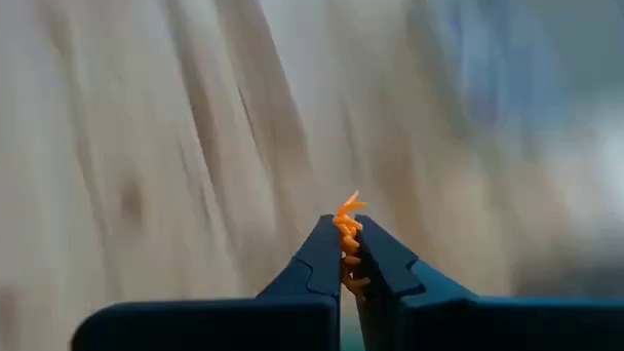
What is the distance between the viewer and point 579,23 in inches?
13.10

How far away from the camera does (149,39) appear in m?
0.31

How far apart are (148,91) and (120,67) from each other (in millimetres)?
36

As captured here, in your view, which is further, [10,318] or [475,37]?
[475,37]

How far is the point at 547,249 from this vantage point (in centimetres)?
28.9

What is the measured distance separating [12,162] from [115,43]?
13.3 centimetres

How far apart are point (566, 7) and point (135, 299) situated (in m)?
0.49

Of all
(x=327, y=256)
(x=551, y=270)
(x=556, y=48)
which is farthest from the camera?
(x=556, y=48)

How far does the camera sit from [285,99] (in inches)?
12.07

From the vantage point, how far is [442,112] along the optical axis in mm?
310

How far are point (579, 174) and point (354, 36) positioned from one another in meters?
0.25

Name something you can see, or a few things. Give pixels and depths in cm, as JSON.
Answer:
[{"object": "orange trinket", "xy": [349, 229], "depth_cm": 9.3}]

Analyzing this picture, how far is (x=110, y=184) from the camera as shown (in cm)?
27.8

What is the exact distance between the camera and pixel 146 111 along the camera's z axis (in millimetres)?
295

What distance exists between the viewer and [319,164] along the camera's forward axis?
29.4cm

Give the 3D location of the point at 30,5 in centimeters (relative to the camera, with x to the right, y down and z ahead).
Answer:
(-26.2, -15.8, 31.2)

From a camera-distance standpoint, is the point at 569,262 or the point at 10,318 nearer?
the point at 10,318

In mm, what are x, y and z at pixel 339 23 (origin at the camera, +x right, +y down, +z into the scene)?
(27, -152, 329)
